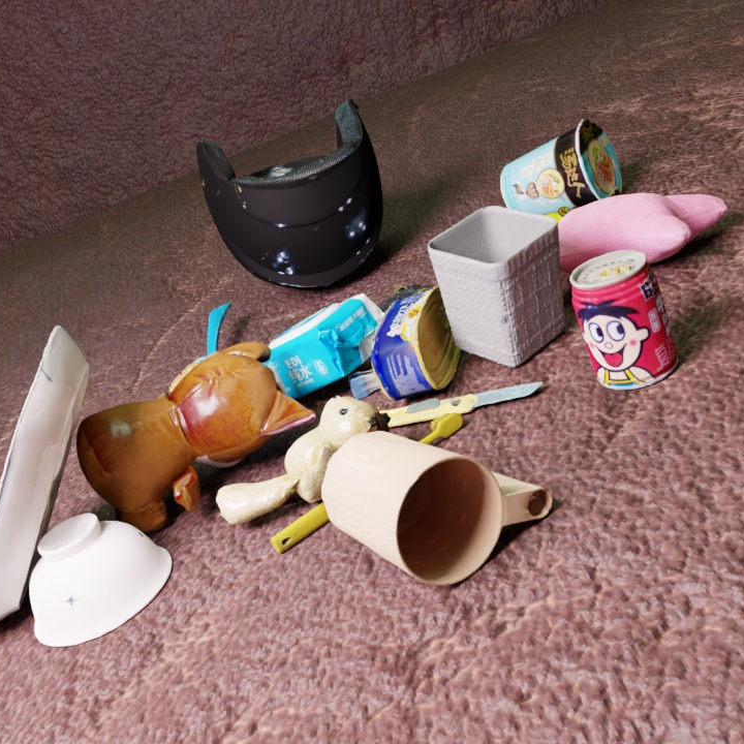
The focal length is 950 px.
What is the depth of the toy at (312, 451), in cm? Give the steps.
Edge pixels: (231, 524), (374, 407)
Real size across the line of sight ≈ 14.9 cm
Apparent size = √((374 - 231)² + (524 - 407)²) = 185 px
Distance = focal length × real size / apparent size = 950 × 14.9 / 185 = 76.5 cm
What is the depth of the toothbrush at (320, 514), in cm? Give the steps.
Edge pixels: (273, 547), (462, 414)
Real size across the line of sight ≈ 18.5 cm
Apparent size = √((462 - 273)² + (547 - 414)²) = 231 px
Distance = focal length × real size / apparent size = 950 × 18.5 / 231 = 76.1 cm
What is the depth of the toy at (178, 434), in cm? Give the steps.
Edge pixels: (91, 487), (278, 383)
Real size across the line of sight ≈ 19.1 cm
Apparent size = √((278 - 91)² + (487 - 383)²) = 214 px
Distance = focal length × real size / apparent size = 950 × 19.1 / 214 = 84.8 cm
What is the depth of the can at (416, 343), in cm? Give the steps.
Edge pixels: (401, 297), (434, 391)
Real size across the line of sight ≈ 9.3 cm
Apparent size = √((434 - 401)² + (391 - 297)²) = 100 px
Distance = focal length × real size / apparent size = 950 × 9.3 / 100 = 88.3 cm
